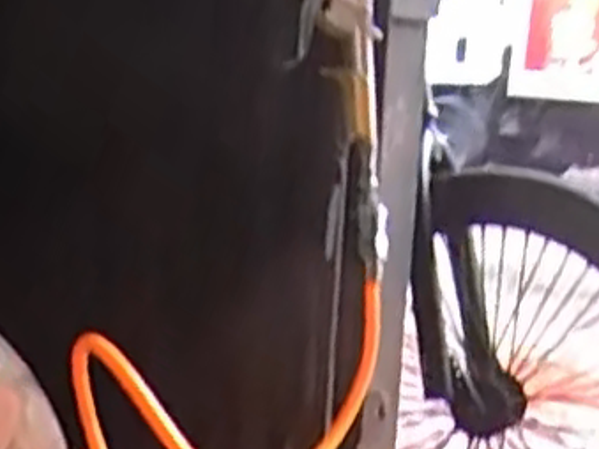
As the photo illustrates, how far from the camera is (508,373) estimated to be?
3.652 ft

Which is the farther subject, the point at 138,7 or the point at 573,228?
the point at 573,228

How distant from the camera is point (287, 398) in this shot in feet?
2.712

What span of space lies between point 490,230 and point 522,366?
0.149 meters

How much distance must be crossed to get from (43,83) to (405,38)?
305 millimetres

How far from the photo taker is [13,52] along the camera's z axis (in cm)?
91.5

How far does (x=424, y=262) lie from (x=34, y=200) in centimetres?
37.1

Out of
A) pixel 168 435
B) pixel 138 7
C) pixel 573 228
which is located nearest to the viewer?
pixel 168 435

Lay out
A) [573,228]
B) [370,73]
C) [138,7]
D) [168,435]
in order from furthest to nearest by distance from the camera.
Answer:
[573,228], [138,7], [370,73], [168,435]

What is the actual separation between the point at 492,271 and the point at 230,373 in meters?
0.378

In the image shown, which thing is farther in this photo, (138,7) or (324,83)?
(138,7)

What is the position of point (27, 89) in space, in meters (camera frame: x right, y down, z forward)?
(-0.228, -0.113, 0.918)

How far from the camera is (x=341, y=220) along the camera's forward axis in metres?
0.737

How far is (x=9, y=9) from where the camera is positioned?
35.45 inches

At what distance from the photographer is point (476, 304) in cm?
114.8

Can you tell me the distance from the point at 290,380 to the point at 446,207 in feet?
1.325

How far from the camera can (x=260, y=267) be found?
32.40 inches

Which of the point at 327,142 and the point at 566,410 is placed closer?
the point at 327,142

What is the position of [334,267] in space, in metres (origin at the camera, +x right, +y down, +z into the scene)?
(0.025, 0.030, 0.750)

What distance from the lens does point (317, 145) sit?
752 mm

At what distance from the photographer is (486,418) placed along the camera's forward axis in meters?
1.112

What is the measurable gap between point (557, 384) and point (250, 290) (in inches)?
15.80

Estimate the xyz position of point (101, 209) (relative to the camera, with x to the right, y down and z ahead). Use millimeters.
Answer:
(-164, -12, 905)
